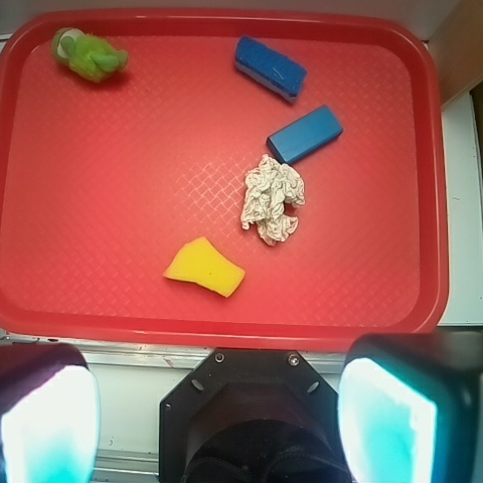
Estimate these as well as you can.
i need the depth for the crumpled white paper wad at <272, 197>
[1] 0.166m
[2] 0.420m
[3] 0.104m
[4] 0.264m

4

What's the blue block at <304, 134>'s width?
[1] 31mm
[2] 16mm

1

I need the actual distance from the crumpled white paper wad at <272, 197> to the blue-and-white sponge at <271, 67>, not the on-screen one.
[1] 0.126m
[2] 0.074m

1

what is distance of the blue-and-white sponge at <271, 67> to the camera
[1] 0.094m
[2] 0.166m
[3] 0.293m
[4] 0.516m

3

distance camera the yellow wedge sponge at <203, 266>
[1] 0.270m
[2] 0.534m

1

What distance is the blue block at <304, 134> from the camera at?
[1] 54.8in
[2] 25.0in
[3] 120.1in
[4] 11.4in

4

